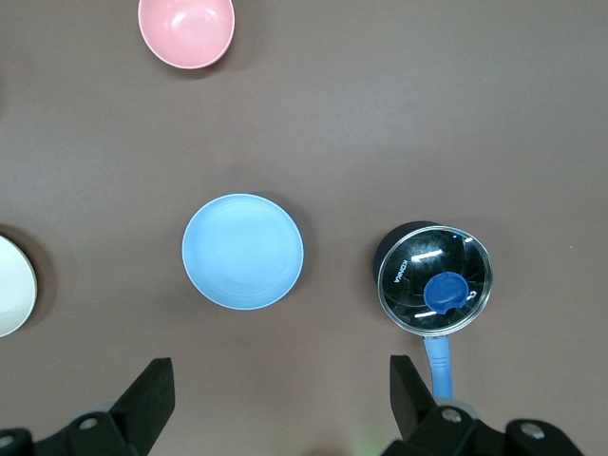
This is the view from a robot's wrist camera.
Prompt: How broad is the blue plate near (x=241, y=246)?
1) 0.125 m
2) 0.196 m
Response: 2) 0.196 m

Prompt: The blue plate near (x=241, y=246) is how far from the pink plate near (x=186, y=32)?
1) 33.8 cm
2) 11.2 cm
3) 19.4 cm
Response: 1) 33.8 cm

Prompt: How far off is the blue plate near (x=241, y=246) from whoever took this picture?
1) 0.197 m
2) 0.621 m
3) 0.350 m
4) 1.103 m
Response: 2) 0.621 m

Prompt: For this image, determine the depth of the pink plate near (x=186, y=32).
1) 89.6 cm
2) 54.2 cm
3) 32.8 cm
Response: 2) 54.2 cm

